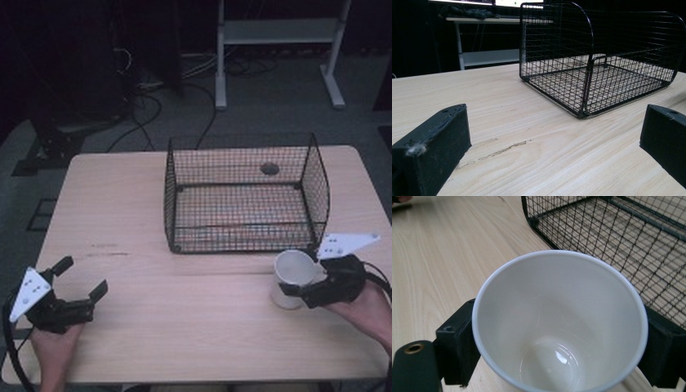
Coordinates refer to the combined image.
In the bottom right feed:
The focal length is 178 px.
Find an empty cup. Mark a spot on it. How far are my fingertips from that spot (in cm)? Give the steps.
Where the fingertips would meet: pixel (548, 304), depth ~ 11.2 cm
Empty cup: pixel (558, 318), depth ~ 10.8 cm
Forward = object depth - fingertip depth = 10.8 - 11.2 = -0.4 cm
Right of the fingertips ~ 0.5 cm
Down from the fingertips ~ 0.9 cm
Straight-line distance = sqrt(forward**2 + right**2 + down**2) = sqrt((-0.4)**2 + 0.5**2 + 0.9**2) = 1.1 cm
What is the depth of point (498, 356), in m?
0.079
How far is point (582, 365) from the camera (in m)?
0.107
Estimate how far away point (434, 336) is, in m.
0.195
